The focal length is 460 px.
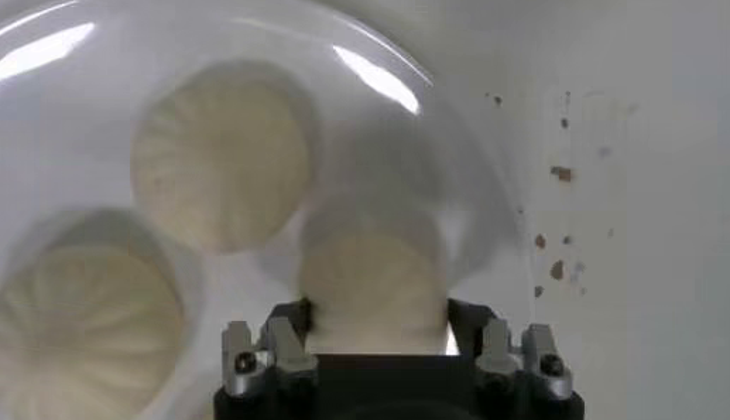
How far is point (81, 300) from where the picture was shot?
0.19 meters

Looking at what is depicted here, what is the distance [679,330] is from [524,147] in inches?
5.98

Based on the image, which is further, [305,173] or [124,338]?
[305,173]

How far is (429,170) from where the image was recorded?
0.24 meters

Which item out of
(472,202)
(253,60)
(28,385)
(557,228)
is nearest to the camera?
(28,385)

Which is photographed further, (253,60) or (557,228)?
(557,228)

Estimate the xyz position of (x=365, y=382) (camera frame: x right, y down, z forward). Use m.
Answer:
(0.000, 0.056, 0.152)

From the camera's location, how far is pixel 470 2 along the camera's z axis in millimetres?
255

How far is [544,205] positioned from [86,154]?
24.0 centimetres

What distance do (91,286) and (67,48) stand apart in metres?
0.10

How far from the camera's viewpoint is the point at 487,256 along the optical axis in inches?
9.57

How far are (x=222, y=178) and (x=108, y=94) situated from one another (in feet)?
0.22

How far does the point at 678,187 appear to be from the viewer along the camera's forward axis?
0.928ft

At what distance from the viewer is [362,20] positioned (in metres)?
0.24

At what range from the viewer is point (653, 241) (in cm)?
28.0

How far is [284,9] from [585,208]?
19.9cm

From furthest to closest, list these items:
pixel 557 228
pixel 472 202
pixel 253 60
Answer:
pixel 557 228 → pixel 472 202 → pixel 253 60

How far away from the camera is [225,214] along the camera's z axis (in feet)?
0.69

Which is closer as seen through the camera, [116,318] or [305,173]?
[116,318]

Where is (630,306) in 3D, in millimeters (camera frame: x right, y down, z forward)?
(160, 58, 279)

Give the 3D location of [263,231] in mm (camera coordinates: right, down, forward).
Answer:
(-47, 10, 216)

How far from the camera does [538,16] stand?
0.26m

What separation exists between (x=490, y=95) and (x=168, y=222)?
7.15 inches
